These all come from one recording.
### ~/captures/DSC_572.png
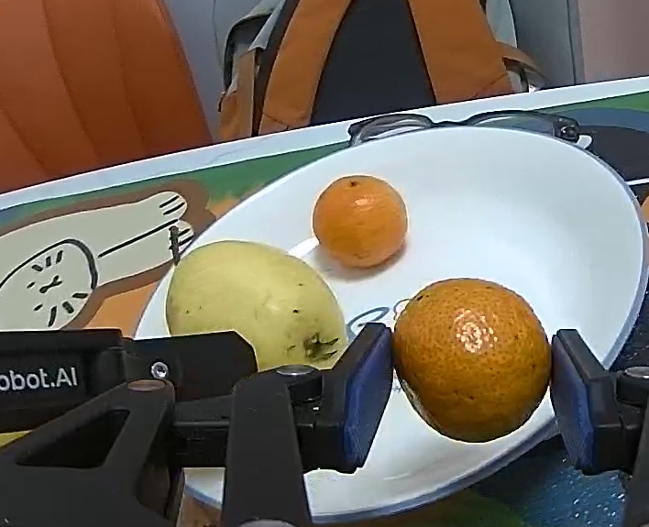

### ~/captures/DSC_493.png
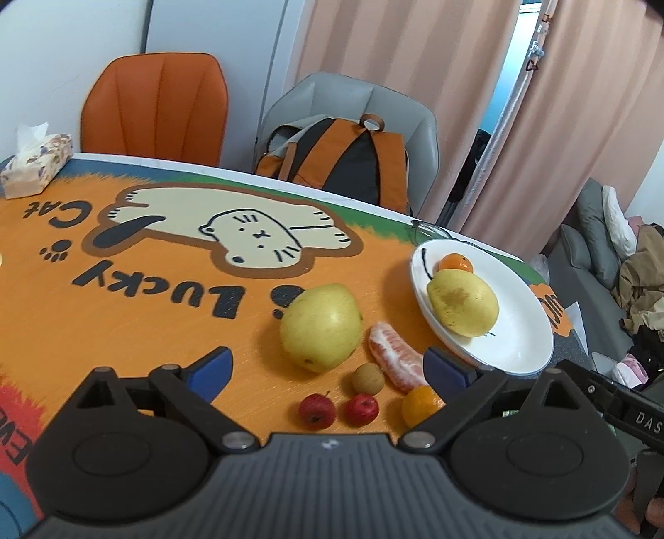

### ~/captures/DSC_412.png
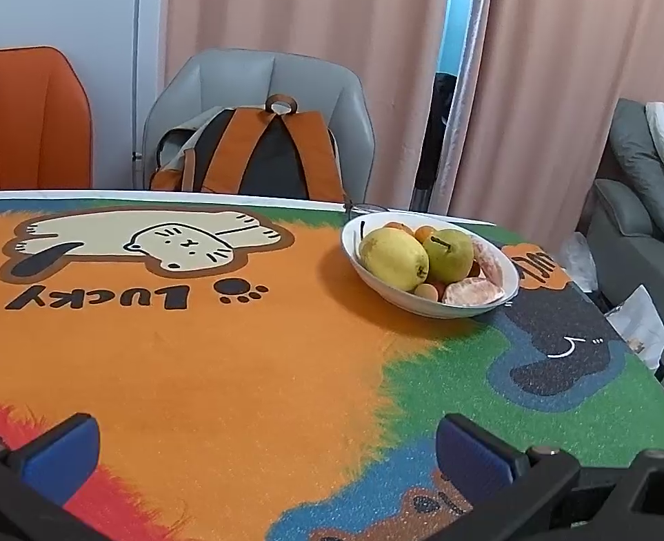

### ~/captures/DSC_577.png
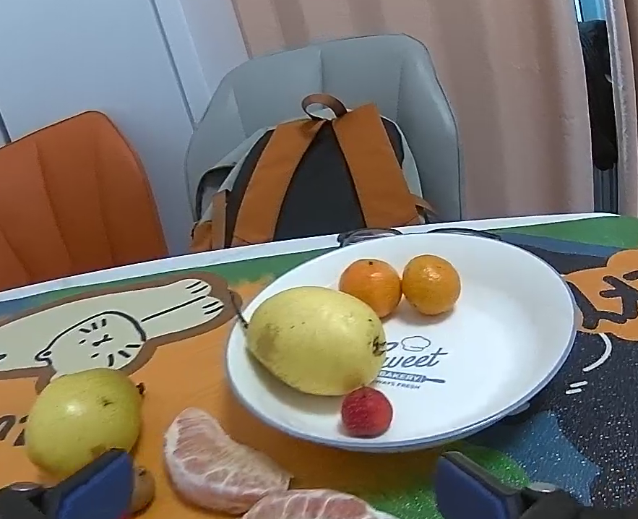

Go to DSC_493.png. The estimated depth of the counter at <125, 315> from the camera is 22.7 cm.
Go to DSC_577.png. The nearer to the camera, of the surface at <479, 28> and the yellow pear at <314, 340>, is the yellow pear at <314, 340>.
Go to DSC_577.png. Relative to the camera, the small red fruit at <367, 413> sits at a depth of 26.3 cm.
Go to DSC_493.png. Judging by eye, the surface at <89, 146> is 65.7 cm from the camera.
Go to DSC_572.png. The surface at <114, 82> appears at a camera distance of 107.7 cm.
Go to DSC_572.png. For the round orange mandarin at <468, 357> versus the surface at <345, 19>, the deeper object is the surface at <345, 19>.
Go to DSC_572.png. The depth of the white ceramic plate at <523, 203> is 28.1 cm.
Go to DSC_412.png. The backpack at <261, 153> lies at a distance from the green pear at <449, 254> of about 52.5 cm.
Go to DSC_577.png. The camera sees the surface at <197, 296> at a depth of 47.7 cm.
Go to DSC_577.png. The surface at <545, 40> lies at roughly 133.0 cm from the camera.
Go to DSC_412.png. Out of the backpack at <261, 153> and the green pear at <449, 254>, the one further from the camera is the backpack.
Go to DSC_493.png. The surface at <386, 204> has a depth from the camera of 66.5 cm.
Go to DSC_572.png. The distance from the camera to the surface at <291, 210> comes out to 33.0 cm.
